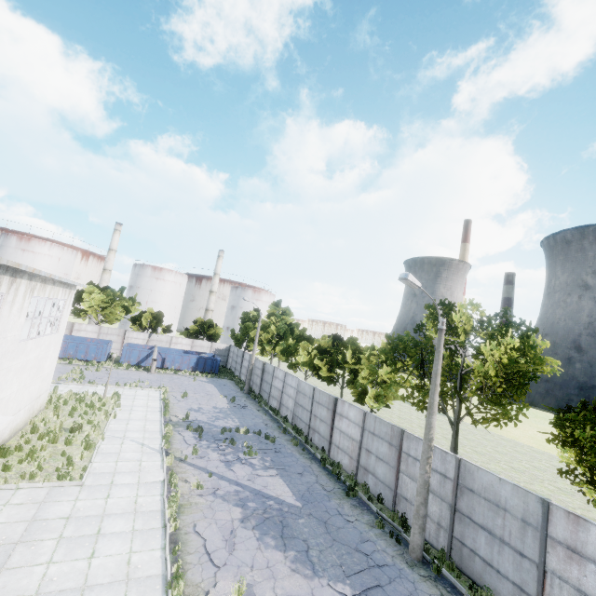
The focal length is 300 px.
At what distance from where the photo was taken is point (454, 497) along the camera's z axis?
1138cm

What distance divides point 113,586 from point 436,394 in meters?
11.6

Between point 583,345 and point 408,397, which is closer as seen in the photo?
point 408,397

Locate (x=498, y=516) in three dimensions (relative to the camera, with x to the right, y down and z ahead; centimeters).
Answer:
(676, 735, 1003)

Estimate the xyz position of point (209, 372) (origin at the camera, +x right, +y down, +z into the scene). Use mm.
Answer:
(-11863, 9875, 39750)

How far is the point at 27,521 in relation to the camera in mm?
9586

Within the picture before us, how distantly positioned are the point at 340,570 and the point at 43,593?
325 inches

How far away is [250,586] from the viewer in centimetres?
855

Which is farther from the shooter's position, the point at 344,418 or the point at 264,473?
the point at 344,418

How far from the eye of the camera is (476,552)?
10.4 m

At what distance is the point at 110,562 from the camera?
8.59m

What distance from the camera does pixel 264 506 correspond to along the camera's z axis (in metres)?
12.6

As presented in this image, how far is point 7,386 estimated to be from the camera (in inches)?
502

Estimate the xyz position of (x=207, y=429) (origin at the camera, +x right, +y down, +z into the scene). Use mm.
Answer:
(-6113, 8871, 20062)

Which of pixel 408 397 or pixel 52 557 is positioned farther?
pixel 408 397

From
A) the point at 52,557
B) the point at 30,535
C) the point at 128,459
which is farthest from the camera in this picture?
the point at 128,459

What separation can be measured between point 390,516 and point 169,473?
9995 millimetres

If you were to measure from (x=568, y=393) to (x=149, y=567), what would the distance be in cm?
8300

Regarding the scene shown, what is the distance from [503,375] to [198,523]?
14.6 metres

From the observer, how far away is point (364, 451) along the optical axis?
16297mm

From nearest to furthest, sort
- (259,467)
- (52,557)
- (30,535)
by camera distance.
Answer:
(52,557), (30,535), (259,467)

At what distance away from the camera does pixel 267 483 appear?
47.5 feet

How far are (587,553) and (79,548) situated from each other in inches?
564
